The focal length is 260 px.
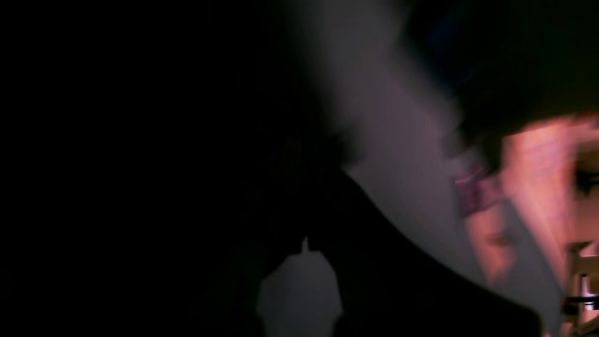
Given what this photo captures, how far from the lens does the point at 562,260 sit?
71.2cm

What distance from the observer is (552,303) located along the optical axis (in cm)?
60.7

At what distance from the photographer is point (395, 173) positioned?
0.27 metres

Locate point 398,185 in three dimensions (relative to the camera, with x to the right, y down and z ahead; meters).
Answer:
(0.104, 0.017, 0.272)

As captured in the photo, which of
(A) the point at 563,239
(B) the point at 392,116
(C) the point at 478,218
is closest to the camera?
(B) the point at 392,116

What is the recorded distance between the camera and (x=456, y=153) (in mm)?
365

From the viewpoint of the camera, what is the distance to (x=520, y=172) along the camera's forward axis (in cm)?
55.3

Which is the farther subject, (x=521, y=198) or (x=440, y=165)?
(x=521, y=198)

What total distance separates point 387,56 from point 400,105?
0.176 feet

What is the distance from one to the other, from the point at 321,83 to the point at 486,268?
0.40 metres

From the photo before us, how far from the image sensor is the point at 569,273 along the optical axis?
759 mm

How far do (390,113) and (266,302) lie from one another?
21.5 centimetres

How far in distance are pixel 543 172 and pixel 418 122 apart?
2.063 ft

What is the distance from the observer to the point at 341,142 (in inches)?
8.27

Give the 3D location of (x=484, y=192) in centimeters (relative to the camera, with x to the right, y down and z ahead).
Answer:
(29.7, 3.7, 41.2)

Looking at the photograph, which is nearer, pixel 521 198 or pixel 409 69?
pixel 409 69

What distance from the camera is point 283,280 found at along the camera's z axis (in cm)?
17.9

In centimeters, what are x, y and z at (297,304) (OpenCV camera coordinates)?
(-0.2, 9.7, 18.3)

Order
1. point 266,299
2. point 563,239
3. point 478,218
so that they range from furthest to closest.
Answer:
1. point 563,239
2. point 478,218
3. point 266,299

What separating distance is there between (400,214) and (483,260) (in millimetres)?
234

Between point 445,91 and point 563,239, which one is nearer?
point 445,91

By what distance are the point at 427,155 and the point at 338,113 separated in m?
0.17

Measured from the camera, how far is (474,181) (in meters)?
0.40
